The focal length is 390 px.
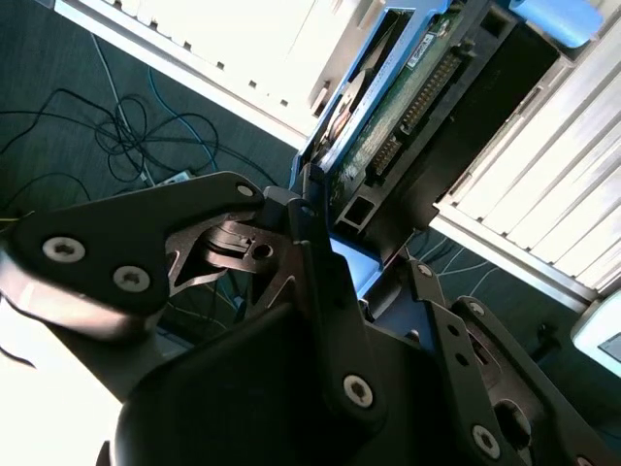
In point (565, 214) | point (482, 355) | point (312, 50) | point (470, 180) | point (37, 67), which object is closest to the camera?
point (482, 355)

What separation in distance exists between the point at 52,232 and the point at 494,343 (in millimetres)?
115

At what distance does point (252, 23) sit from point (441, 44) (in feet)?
1.12

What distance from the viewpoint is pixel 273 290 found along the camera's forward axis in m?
0.10

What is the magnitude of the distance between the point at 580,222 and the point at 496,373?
1.523 feet

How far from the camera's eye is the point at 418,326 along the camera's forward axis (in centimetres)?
10.4

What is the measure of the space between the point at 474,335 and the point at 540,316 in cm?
177.4

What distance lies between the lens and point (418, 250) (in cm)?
148.7

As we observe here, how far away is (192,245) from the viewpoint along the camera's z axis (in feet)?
0.34

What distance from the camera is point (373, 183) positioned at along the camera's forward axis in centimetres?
12.7

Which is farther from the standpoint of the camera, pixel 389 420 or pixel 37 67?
pixel 37 67

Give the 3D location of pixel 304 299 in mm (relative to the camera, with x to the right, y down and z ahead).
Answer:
(-1, 15, 85)

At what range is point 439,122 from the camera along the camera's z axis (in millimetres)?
116

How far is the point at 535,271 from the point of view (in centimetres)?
51.1

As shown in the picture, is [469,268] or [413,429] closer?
[413,429]

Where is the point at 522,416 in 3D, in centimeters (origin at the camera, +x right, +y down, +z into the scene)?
(5.4, 4.7, 9.6)

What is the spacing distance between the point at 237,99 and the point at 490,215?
0.34 metres

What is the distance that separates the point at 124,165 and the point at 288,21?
3.919ft

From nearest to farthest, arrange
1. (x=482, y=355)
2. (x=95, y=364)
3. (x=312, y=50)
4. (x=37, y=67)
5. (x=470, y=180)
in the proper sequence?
(x=95, y=364) → (x=482, y=355) → (x=312, y=50) → (x=470, y=180) → (x=37, y=67)

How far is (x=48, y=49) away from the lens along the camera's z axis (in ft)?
4.00

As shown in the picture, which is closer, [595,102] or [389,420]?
[389,420]

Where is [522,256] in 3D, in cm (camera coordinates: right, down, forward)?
(28.0, 3.4, 50.1)

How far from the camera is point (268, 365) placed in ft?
0.23
